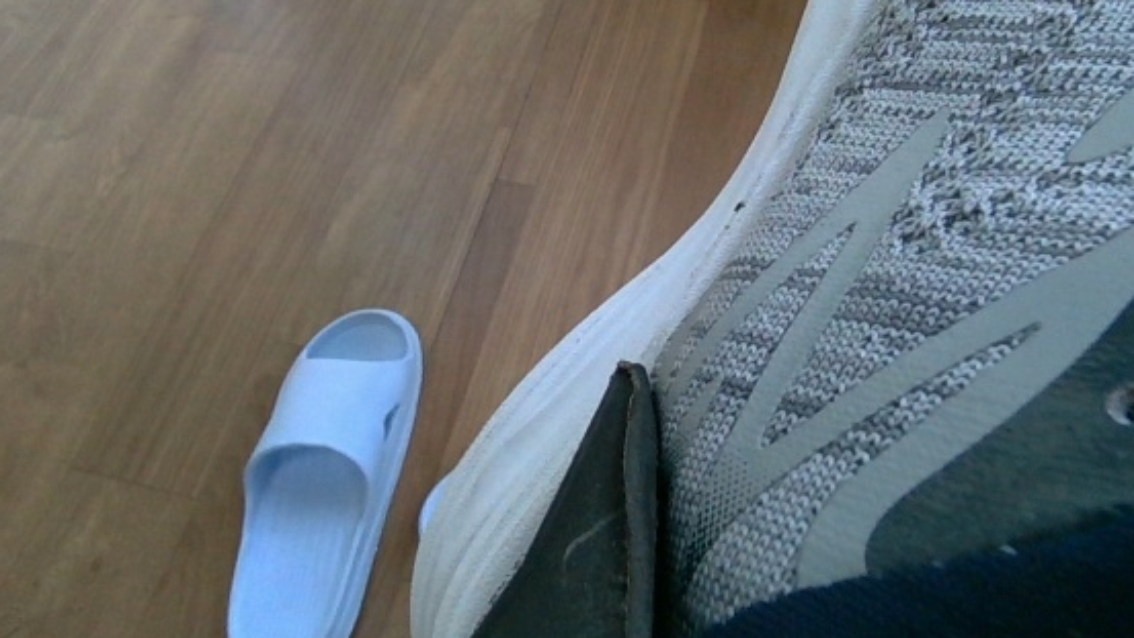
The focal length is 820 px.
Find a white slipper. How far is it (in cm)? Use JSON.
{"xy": [329, 452], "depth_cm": 55.6}
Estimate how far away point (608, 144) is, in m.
0.71
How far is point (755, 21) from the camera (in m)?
0.78
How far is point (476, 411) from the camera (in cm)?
58.0
